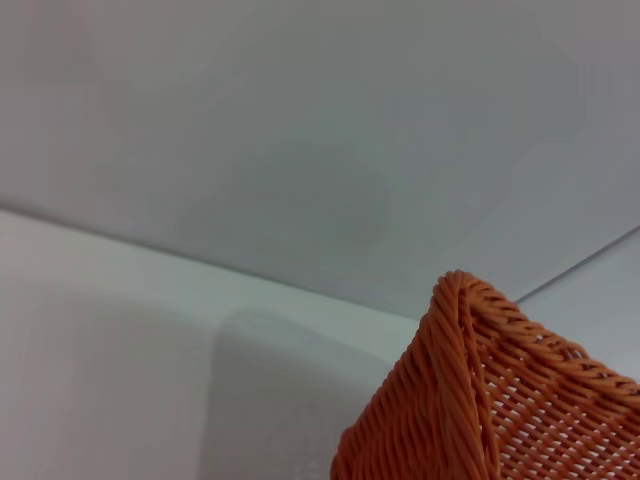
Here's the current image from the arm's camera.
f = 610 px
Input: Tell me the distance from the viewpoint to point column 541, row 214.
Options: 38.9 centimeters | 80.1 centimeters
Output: 38.9 centimeters
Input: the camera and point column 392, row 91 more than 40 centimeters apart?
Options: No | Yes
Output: No
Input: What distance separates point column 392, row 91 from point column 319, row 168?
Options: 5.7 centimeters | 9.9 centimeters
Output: 5.7 centimeters
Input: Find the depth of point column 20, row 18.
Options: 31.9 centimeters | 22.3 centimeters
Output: 22.3 centimeters
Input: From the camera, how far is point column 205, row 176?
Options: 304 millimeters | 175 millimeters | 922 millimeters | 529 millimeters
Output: 304 millimeters
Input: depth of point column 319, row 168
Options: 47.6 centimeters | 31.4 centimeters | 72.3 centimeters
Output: 31.4 centimeters
